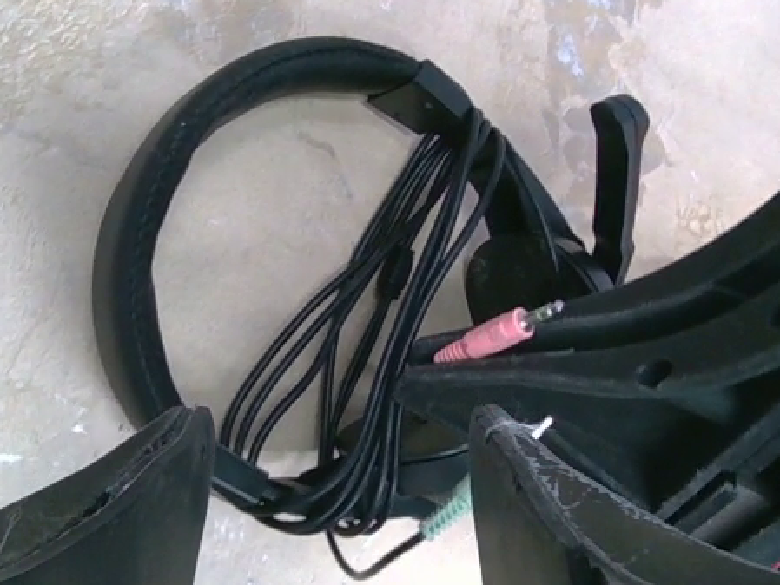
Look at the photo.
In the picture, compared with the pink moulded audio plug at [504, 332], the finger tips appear lower.
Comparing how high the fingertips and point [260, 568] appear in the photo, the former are higher.
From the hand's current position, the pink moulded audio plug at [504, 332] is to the right.
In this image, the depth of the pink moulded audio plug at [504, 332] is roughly 0.214 meters.
